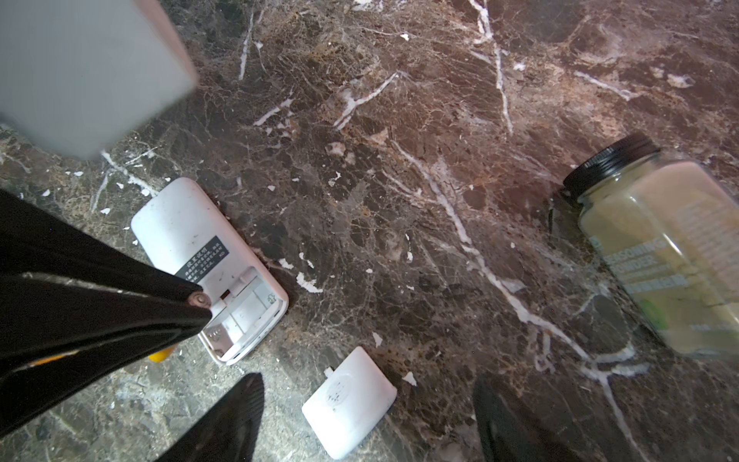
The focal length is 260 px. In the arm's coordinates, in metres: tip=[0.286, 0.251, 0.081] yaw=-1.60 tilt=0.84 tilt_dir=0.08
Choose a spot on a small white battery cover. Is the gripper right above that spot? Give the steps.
Small white battery cover: pixel (352, 400)
Going straight down, the gripper lands at: (376, 371)
Gap right in the picture ≈ -0.015 m
Gap up in the picture ≈ -0.013 m
Picture right, in the arm's axes = (cos(yaw), sin(yaw)) = (cos(-1.60), sin(-1.60)) = (-0.029, -1.000)
Picture up, in the arm's axes = (-sin(yaw), cos(yaw)) = (1.000, -0.029)
Move = gap right × picture right + gap up × picture up = -0.015 × (-0.029, -1.000) + (-0.013) × (1.000, -0.029) = (-0.013, 0.015) m
Target = tip + move = (0.286, 0.251) + (-0.013, 0.015) = (0.273, 0.266) m
Distance to move = √((-0.013)² + 0.015²) = 0.01985 m
Lined up (within 0.02 m)? 0.01985 < 0.02, so yes
